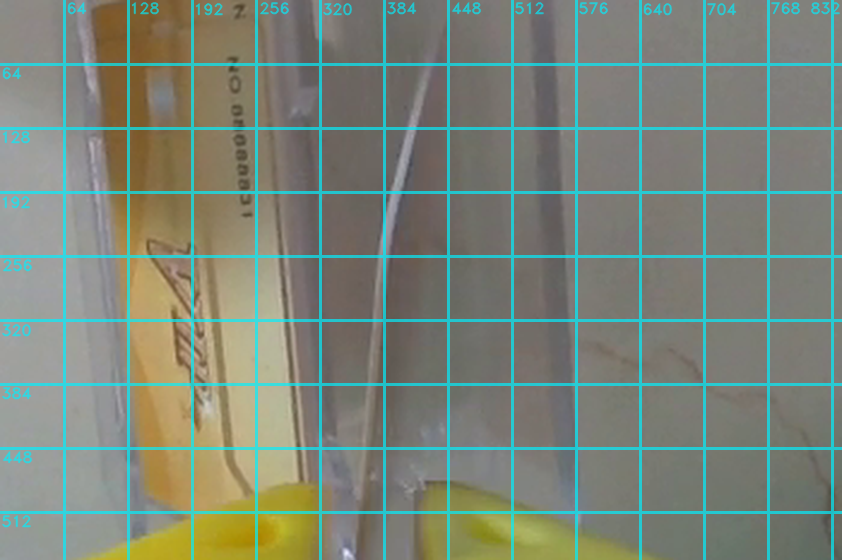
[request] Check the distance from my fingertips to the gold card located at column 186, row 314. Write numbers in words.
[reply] Seven centimetres.
